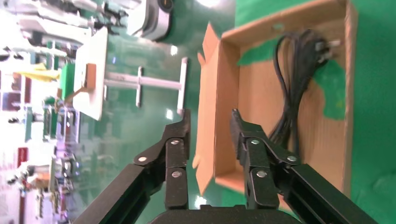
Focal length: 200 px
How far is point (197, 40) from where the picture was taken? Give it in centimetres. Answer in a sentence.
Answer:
Point (197, 40) is at a depth of 184.5 cm.
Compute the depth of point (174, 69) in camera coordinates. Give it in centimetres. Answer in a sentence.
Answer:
Point (174, 69) has a depth from the camera of 209.3 cm.
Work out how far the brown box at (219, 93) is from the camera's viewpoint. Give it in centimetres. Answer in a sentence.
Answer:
In this image, the depth of the brown box at (219, 93) is roughly 37.1 cm.
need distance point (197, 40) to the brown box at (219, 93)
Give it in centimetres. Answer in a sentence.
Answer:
The distance of point (197, 40) from the brown box at (219, 93) is about 160.5 cm.
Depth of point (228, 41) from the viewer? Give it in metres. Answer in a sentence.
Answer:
The camera is separated from point (228, 41) by 0.371 m.
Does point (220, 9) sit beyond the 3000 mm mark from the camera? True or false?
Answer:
False
